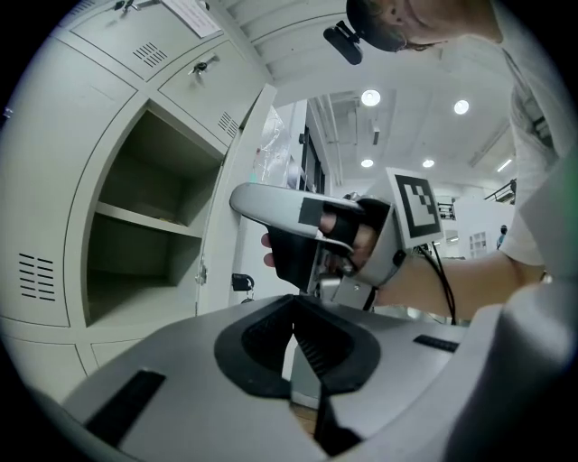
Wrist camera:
Measured from the camera, the closer of the point at (336, 202) and the point at (329, 170) is the point at (336, 202).
From the lens, the point at (383, 123) is about 312 cm away.
The nearer to the camera, of the point at (318, 170) and the point at (396, 298), is the point at (396, 298).
The point at (346, 166) is farther from the camera than the point at (370, 151) by 109 cm.
The estimated distance from the point at (336, 202) to the point at (383, 123) is 534 cm.
